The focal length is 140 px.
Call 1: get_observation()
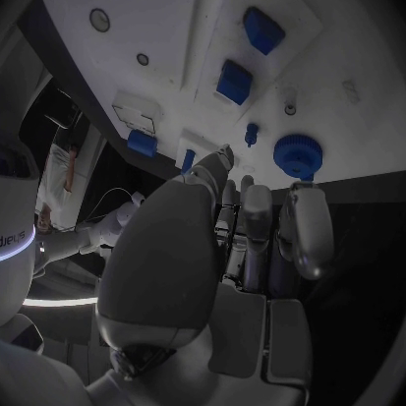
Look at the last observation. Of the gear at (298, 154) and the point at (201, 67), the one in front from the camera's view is the point at (201, 67).
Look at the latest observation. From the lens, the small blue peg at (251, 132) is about 5 inches away.
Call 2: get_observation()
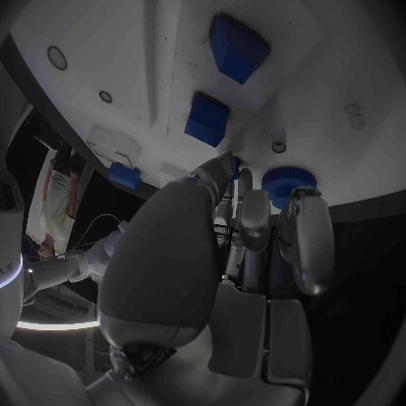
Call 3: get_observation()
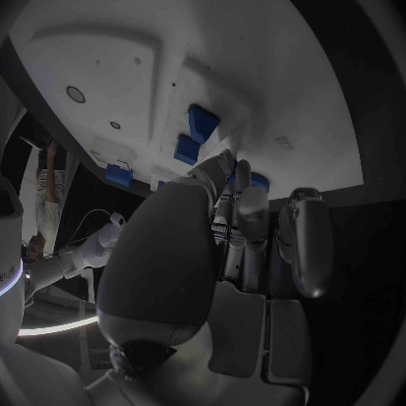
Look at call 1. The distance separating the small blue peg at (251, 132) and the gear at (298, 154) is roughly 2 inches.
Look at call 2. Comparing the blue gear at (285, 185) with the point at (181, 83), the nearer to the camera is the point at (181, 83).
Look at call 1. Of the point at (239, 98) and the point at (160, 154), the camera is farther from the point at (160, 154).
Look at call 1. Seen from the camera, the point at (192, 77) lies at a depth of 4 inches.
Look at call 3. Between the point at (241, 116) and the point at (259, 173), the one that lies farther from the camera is the point at (259, 173).
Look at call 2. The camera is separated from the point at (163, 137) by 5 inches.
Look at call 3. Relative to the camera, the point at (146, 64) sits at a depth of 2 inches.
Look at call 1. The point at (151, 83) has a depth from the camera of 5 inches.
